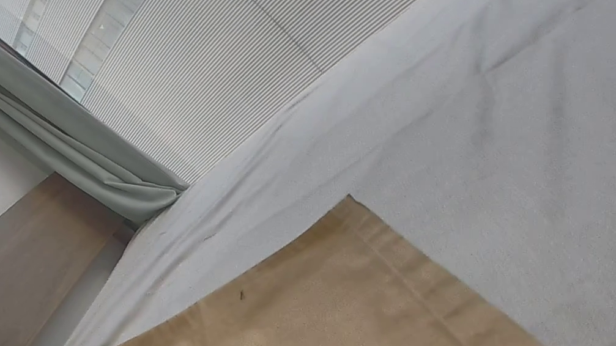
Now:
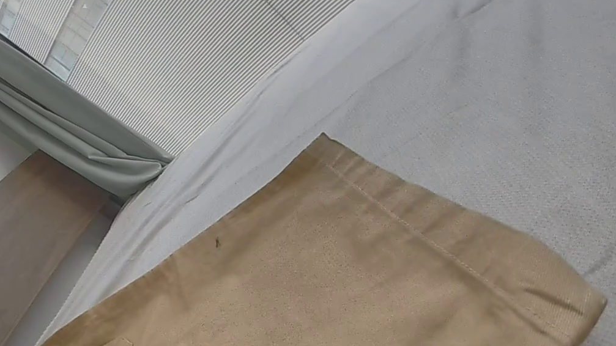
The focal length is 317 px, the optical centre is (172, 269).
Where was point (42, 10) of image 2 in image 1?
[59, 30]
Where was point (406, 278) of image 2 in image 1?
out of view
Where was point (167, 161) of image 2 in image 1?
[182, 188]
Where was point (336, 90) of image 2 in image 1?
[357, 137]
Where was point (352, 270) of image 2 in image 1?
[375, 344]
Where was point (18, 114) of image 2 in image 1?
[35, 136]
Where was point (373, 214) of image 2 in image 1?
[397, 287]
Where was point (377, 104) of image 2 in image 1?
[400, 161]
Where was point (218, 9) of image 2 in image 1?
[235, 39]
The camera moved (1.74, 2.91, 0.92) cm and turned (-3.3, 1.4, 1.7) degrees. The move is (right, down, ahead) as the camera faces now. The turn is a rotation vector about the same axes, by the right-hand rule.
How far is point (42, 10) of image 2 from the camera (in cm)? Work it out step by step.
Same point in image 1: (59, 30)
Lens distortion: too large to triangulate
Estimated depth ≈ 99.2 cm
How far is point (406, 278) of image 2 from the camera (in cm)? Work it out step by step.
Same point in image 1: out of view, so can't triangulate
Estimated depth ≈ 12.0 cm
